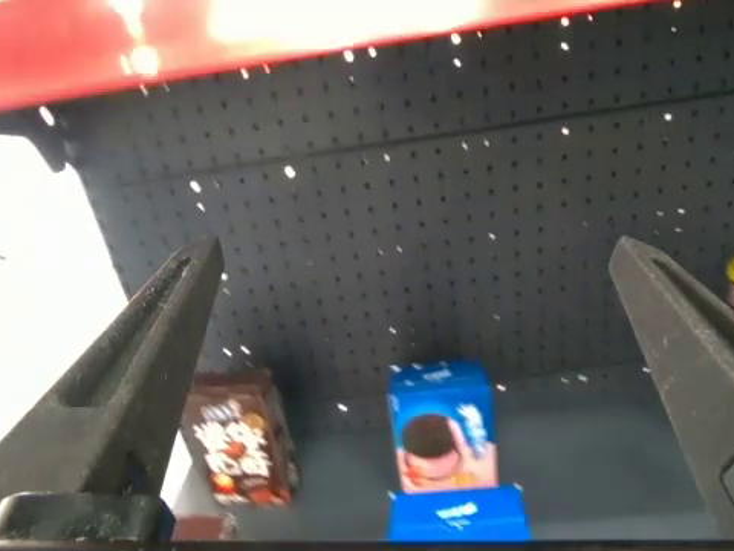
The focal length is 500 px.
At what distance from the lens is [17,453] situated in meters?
0.069

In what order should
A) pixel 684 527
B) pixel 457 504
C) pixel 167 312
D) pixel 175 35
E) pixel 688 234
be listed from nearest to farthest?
1. pixel 167 312
2. pixel 175 35
3. pixel 457 504
4. pixel 684 527
5. pixel 688 234

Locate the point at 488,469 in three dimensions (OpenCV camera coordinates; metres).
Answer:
(0.127, 0.201, 0.513)

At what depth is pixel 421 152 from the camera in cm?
50.9

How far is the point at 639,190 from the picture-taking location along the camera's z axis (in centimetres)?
51.9

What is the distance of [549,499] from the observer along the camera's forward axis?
505 millimetres

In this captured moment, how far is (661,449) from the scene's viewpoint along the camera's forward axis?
0.540 m

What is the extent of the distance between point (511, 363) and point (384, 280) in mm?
194

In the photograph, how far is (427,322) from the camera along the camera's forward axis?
595 millimetres

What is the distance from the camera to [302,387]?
2.111 ft

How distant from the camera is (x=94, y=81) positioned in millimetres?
173

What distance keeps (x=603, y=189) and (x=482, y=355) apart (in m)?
0.236

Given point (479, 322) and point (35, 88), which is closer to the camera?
point (35, 88)

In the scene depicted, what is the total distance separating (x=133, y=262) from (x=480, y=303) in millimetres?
404

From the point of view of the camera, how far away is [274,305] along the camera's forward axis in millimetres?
592

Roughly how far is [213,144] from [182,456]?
0.393 m

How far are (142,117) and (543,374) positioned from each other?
0.541 metres

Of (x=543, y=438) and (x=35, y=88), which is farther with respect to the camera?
(x=543, y=438)

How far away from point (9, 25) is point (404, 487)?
20.01 inches

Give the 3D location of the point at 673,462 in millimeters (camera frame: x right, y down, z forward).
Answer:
(328, 200, 520)

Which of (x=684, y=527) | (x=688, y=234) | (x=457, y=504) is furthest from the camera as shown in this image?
(x=688, y=234)

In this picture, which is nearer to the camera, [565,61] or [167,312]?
[167,312]

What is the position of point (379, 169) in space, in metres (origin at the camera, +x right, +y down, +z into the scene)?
(0.015, -0.110, 0.517)
